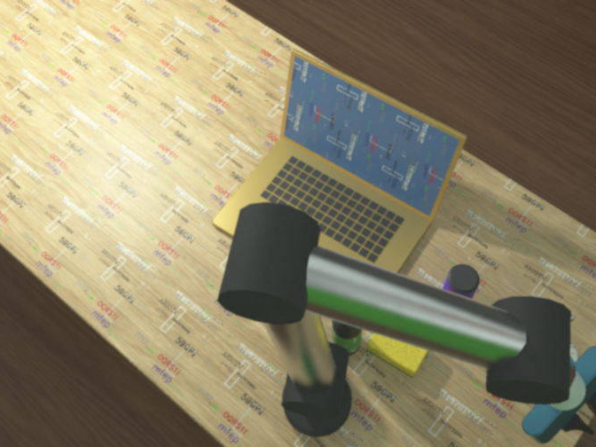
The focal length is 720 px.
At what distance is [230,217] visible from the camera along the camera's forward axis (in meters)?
1.40

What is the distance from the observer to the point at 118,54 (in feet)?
5.31

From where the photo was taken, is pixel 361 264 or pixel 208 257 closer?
pixel 361 264

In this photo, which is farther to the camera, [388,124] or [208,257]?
[208,257]

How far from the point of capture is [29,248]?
4.594 ft

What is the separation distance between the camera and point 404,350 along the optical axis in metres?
1.25

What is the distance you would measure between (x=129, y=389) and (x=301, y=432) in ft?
2.71

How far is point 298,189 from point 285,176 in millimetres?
39

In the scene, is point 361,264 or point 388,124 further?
point 388,124

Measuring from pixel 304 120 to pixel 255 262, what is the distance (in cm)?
75.3

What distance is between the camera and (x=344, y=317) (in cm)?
74.6

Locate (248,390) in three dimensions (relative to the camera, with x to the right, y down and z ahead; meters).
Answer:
(-0.086, 0.291, 1.257)

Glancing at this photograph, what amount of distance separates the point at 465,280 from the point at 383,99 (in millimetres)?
344

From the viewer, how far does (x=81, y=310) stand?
1.34m

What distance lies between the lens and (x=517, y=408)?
1.23 m

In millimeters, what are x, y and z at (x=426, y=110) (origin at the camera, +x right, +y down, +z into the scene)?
(403, -356, 2275)

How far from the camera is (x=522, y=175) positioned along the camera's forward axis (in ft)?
7.07
